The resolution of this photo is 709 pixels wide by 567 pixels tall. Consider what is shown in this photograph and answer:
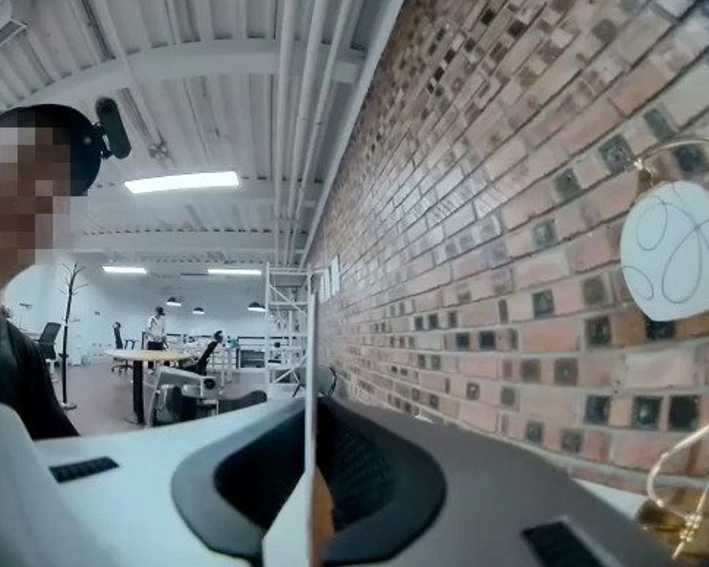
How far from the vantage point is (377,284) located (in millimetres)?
1078

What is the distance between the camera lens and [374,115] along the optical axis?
106.0 cm

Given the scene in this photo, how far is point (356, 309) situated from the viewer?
1.335 m

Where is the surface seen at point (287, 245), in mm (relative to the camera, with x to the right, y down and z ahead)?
(-1204, -703, 3876)

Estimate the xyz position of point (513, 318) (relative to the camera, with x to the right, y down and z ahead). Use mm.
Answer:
(333, 71, 425)

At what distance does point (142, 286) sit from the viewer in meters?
3.650

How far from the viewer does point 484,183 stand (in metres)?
0.487

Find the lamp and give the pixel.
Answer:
[680, 249]

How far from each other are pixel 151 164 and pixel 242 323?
11.259ft

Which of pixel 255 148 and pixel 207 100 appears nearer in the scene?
pixel 207 100

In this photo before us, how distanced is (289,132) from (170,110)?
1219 mm

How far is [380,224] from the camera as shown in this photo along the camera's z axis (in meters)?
1.047

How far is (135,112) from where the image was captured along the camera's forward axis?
1150 mm

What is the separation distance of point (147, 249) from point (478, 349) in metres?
5.232

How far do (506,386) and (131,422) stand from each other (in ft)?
10.207

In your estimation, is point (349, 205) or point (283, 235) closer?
point (349, 205)

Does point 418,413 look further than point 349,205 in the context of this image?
No

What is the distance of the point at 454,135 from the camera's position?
1.817ft

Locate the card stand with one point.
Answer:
(311,349)
